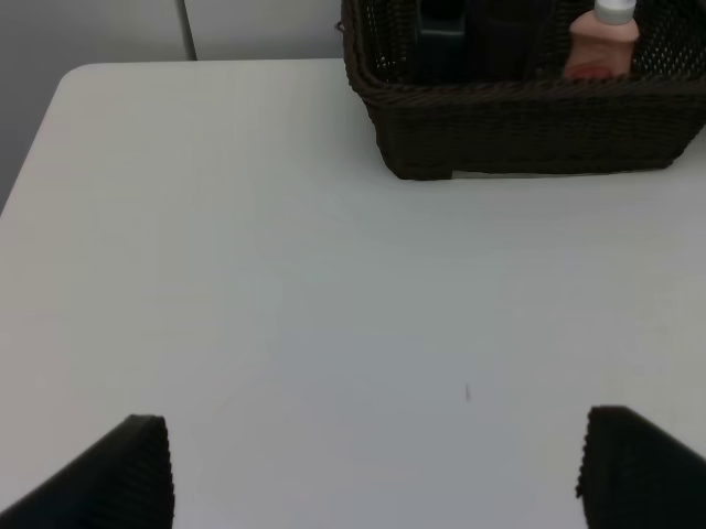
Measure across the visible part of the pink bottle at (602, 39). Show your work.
True size ≈ 4.4 cm
Opposite edges: (573, 39), (635, 39)
Apparent size = 635 − 573 = 62 px
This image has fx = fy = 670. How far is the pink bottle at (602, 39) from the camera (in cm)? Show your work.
Distance = focal length × true size / apparent size = 670 × 4.4 / 62 = 47.5 cm
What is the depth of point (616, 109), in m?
0.483
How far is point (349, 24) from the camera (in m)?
0.539
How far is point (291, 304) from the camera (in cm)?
47.1
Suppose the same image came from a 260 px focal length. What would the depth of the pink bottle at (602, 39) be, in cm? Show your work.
Distance = focal length × true size / apparent size = 260 × 4.4 / 62 = 18.5 cm
